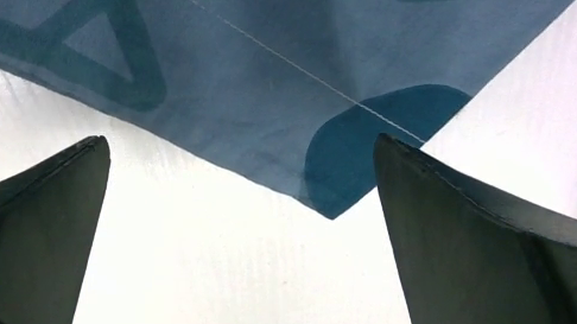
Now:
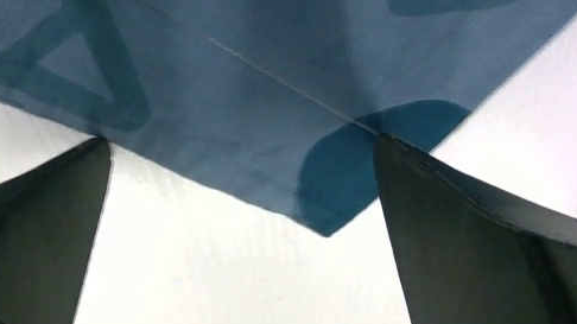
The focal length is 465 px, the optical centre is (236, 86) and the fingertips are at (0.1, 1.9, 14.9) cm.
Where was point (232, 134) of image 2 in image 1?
[243, 114]
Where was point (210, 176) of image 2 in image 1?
[222, 156]
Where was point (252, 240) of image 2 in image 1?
[259, 221]
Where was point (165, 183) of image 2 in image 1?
[178, 161]
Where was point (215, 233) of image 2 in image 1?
[224, 213]
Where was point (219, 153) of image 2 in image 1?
[230, 133]
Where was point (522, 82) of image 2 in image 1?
[520, 68]
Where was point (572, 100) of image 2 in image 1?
[569, 87]
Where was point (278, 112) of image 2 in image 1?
[287, 93]
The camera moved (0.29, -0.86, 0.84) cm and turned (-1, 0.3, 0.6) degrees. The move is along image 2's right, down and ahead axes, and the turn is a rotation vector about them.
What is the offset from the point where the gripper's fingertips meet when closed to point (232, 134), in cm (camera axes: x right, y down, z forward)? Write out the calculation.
Match in image 1: (243, 114)
Lens distortion: small
Corrected for the turn = (243, 114) rotated by (1, -0.3, -0.6) degrees = (241, 106)
Parallax in y = 106 − 134 = -28 px
Pixels from centre = 106 − 86 = 20 px
Depth = (focal length × move down − pixels from centre × move ahead) ÷ parallax = (465 × (-0.86) − 20 × 0.84) ÷ (-28) = (-399.9 − 16.8) ÷ (-28) = -416.7 ÷ (-28) = 14.9 cm
Right of the camera = (x − centre x) × depth ÷ focal length = (232 − 236) × 14.9 ÷ 465 = -0.1 cm
Down from the camera = (y − centre y) × depth ÷ focal length = (134 − 86) × 14.9 ÷ 465 = 1.5 cm
From the fingertips = (right, down, depth) − fingertips = (-0.1, 1.5, 14.9) − (0.1, 1.9, 14.9) = (-0.2, -0.4, 0.0) cm
Between the fingers? yes
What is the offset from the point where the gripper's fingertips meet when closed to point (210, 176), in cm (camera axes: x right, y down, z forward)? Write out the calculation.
Match in image 1: (222, 156)
Lens distortion: small
Corrected for the turn = (222, 156) rotated by (1, -0.3, -0.6) degrees = (220, 148)
Parallax in y = 148 − 176 = -28 px
Pixels from centre = 148 − 86 = 62 px
Depth = (focal length × move down − pixels from centre × move ahead) ÷ parallax = (465 × (-0.86) − 62 × 0.84) ÷ (-28) = (-399.9 − 52.08) ÷ (-28) = -451.98 ÷ (-28) = 16.1 cm
Right of the camera = (x − centre x) × depth ÷ focal length = (210 − 236) × 16.1 ÷ 465 = -0.9 cm
Down from the camera = (y − centre y) × depth ÷ focal length = (176 − 86) × 16.1 ÷ 465 = 3.1 cm
From the fingertips = (right, down, depth) − fingertips = (-0.9, 3.1, 16.1) − (0.1, 1.9, 14.9) = (-1.0, 1.2, 1.2) cm
Between the fingers? maybe
